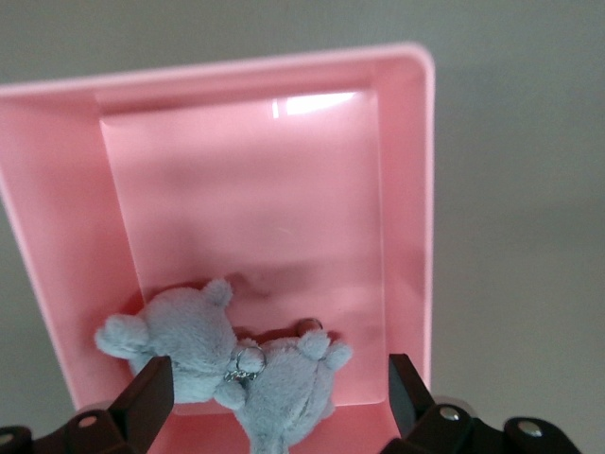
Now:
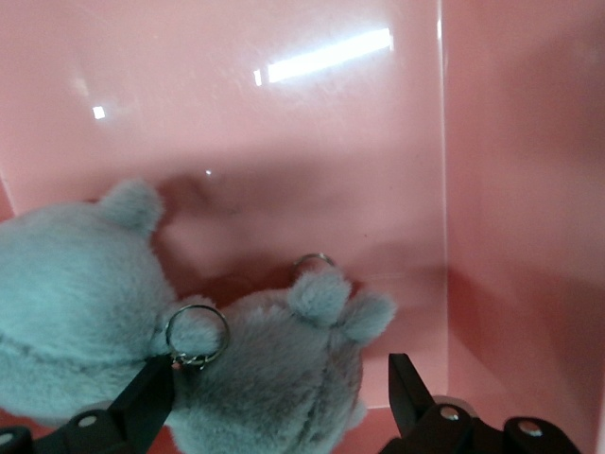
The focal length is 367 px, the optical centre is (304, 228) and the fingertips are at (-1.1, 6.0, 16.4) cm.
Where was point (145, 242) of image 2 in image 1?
[224, 311]
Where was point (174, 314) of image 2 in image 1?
[241, 351]
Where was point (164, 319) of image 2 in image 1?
[236, 353]
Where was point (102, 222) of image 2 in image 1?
[207, 302]
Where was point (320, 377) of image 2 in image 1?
[312, 386]
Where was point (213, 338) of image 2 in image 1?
[259, 364]
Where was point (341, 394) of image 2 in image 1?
[321, 395]
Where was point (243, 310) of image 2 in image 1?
[274, 349]
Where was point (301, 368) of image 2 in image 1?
[303, 380]
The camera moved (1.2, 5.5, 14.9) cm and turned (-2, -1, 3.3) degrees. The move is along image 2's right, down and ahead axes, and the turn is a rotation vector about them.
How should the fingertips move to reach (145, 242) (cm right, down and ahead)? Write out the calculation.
Same point in image 1: (224, 311)
Lens distortion: small
Corrected for the turn = (224, 311) rotated by (2, 1, -3.3) degrees = (236, 302)
Disparity in x = 236 - 145 = 91 px
Pixels from centre = 236 - 304 = -68 px
Depth = (focal length * move right - pixels from centre * move ahead) / disparity = (367 * 1.2 - (-68) * 14.9) / 91 = (440.4 - (-1013.2)) / 91 = 1453.6 / 91 = 16.0 cm
Right of the camera = (x - centre x) * depth / focal length = (145 - 304) * 16.0 / 367 = -6.9 cm
Down from the camera = (y - centre y) * depth / focal length = (242 - 228) * 16.0 / 367 = 0.6 cm
From the fingertips = (right, down, depth) - fingertips = (-6.9, 0.6, 16.0) - (-1.1, 6.0, 16.4) = (-5.8, -5.4, -0.4) cm
Between the fingers? no
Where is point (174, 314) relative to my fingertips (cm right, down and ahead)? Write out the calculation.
Same point in image 1: (241, 351)
Lens distortion: small
Corrected for the turn = (241, 351) rotated by (2, 1, -3.3) degrees = (255, 340)
Disparity in x = 255 - 174 = 81 px
Pixels from centre = 255 - 304 = -49 px
Depth = (focal length * move right - pixels from centre * move ahead) / disparity = (367 * 1.2 - (-49) * 14.9) / 81 = (440.4 - (-730.1)) / 81 = 1170.5 / 81 = 14.5 cm
Right of the camera = (x - centre x) * depth / focal length = (174 - 304) * 14.5 / 367 = -5.1 cm
Down from the camera = (y - centre y) * depth / focal length = (314 - 228) * 14.5 / 367 = 3.4 cm
From the fingertips = (right, down, depth) - fingertips = (-5.1, 3.4, 14.5) - (-1.1, 6.0, 16.4) = (-4.0, -2.6, -1.9) cm
Between the fingers? no
